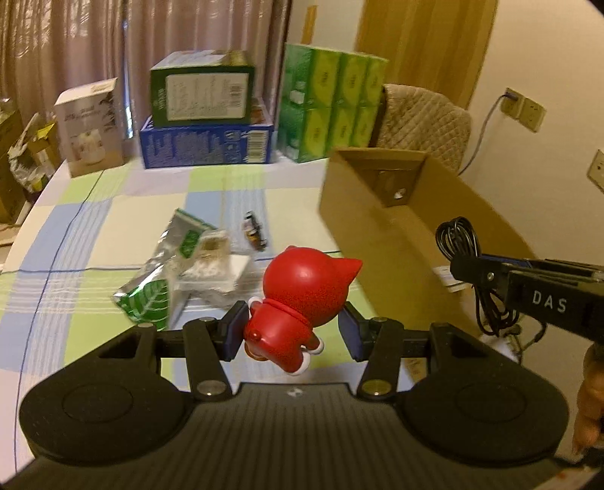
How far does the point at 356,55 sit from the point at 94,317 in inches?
26.75

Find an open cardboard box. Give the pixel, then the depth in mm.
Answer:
[362,215], 357 mm

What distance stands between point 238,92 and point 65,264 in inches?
16.98

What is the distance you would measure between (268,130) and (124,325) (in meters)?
0.448

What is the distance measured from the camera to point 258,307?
138mm

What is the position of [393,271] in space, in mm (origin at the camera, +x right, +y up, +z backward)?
(113, -37, -308)

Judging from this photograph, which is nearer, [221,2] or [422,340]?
[422,340]

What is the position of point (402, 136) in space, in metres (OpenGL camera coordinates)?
(0.330, 0.315, -0.780)

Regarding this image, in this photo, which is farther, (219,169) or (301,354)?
(219,169)

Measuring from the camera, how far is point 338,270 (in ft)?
0.470

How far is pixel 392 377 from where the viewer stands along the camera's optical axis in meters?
0.064

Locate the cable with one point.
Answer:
(459, 238)

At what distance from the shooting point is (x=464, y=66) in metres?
0.698

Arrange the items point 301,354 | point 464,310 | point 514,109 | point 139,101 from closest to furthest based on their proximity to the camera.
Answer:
point 301,354 < point 464,310 < point 514,109 < point 139,101

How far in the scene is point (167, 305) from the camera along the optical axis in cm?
30.1

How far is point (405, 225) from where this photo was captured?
0.513 meters

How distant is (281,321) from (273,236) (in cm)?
32.4

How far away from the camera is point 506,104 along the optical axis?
65.4cm

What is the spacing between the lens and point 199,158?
0.552 metres

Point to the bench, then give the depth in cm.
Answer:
(76, 234), 37.7 cm
